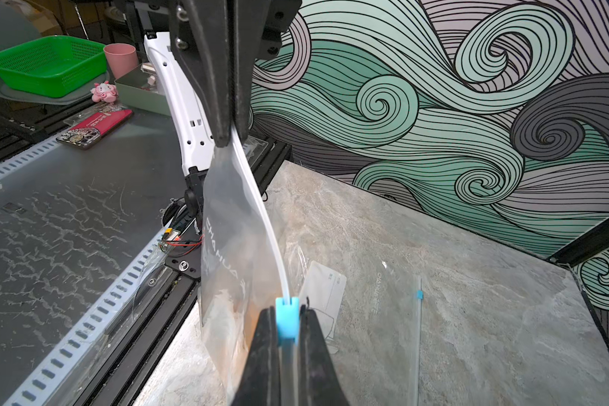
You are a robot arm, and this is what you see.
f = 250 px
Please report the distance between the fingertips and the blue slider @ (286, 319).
0.3 inches

